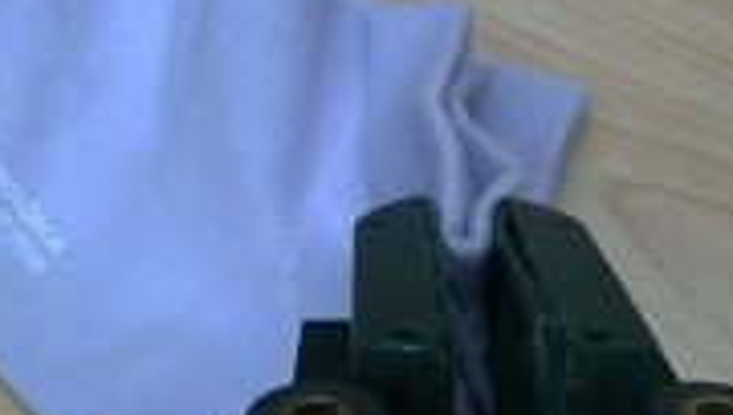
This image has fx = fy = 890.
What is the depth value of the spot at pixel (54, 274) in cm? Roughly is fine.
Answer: 13 cm
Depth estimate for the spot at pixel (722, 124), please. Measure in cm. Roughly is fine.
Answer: 14 cm
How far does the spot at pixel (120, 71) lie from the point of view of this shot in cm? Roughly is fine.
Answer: 15 cm
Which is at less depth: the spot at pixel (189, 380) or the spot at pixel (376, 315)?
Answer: The spot at pixel (376, 315)
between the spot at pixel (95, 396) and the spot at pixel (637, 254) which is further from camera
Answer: The spot at pixel (637, 254)
